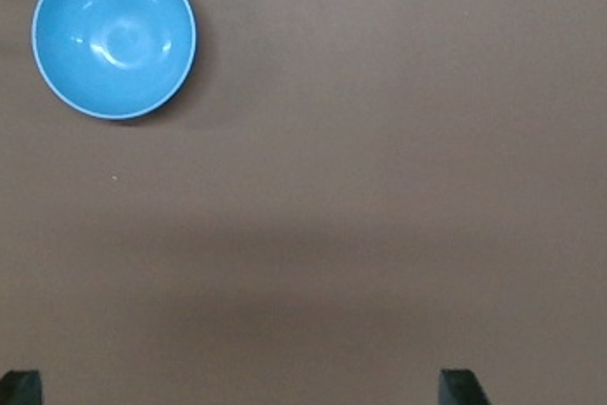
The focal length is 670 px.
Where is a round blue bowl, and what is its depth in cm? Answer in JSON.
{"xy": [113, 35], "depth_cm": 58.3}
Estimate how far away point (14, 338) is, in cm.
62.0
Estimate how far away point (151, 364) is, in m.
0.618
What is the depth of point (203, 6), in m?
0.592
